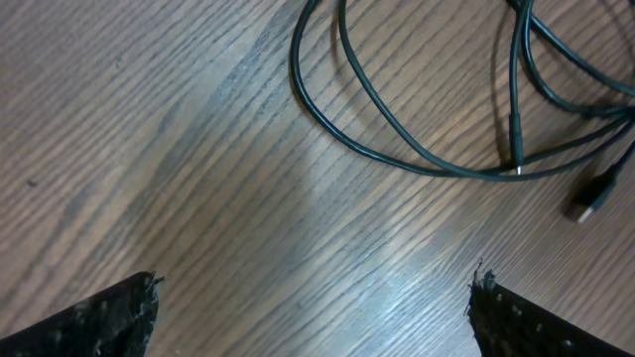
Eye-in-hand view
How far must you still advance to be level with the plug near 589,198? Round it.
About 13 centimetres along the axis.
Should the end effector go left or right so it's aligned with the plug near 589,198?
Right, that's it.
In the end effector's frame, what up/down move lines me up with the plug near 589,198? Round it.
You'd move 4 centimetres down.
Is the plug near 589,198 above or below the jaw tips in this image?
In the image, the plug near 589,198 is above the jaw tips.
